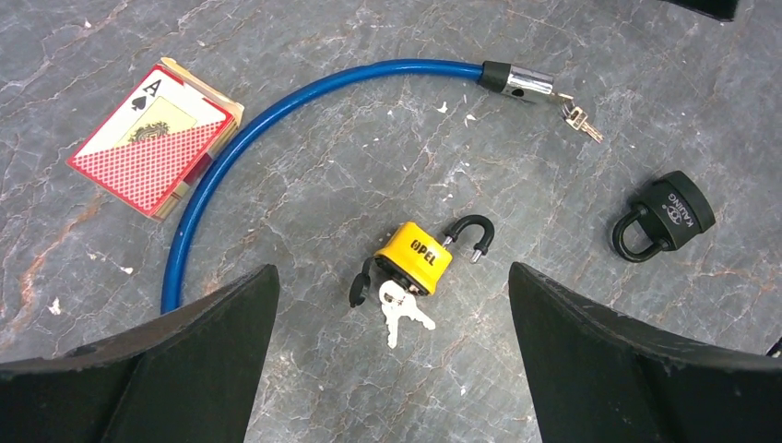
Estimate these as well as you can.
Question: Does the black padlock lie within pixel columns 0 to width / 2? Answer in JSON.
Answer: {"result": "no"}

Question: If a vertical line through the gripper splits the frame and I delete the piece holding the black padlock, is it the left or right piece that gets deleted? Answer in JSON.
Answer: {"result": "right"}

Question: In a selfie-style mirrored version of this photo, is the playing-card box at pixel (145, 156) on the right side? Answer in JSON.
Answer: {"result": "yes"}

